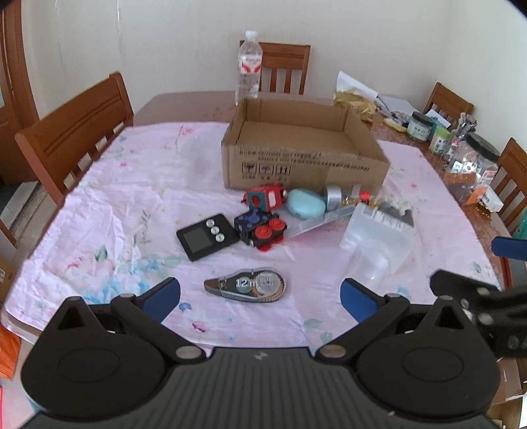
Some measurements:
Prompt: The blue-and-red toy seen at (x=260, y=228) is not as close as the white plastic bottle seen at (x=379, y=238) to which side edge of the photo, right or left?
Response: right

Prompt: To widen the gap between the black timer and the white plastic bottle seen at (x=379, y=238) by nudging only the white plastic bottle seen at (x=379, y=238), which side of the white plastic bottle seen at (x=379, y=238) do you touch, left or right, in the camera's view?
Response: left

